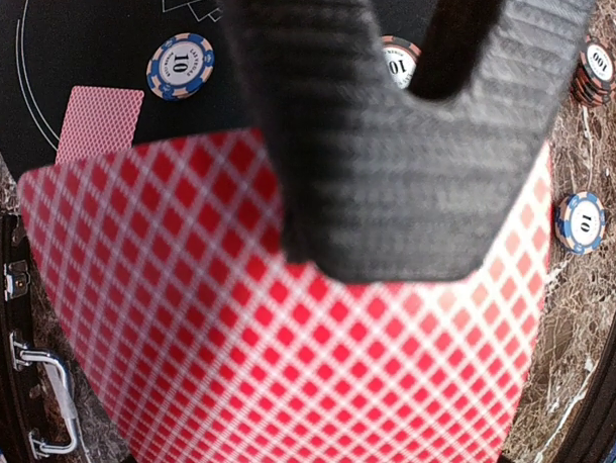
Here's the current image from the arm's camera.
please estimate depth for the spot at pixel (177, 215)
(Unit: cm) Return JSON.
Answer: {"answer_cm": 4.0}
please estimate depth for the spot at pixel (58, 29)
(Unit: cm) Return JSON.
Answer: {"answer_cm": 18.3}
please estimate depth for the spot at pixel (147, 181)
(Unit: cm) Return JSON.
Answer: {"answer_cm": 3.9}
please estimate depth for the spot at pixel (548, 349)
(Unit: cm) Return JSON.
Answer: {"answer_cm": 19.3}
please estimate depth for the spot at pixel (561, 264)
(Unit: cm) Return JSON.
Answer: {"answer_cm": 18.8}
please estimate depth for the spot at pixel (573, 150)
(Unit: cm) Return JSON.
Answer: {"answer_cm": 18.1}
